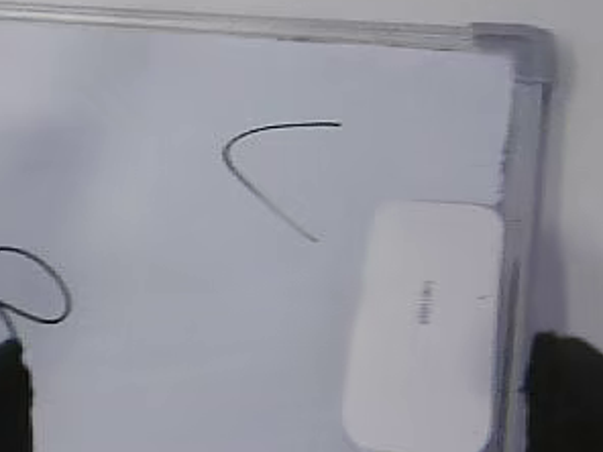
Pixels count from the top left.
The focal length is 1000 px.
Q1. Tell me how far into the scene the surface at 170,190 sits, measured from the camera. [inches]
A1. 21.5 in

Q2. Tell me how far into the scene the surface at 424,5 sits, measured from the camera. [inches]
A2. 24.7 in

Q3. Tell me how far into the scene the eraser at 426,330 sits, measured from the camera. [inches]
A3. 17.1 in

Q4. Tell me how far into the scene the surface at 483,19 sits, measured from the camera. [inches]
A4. 24.1 in

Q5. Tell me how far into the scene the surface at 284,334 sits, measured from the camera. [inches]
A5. 18.9 in

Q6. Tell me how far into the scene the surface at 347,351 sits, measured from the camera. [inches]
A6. 17.1 in

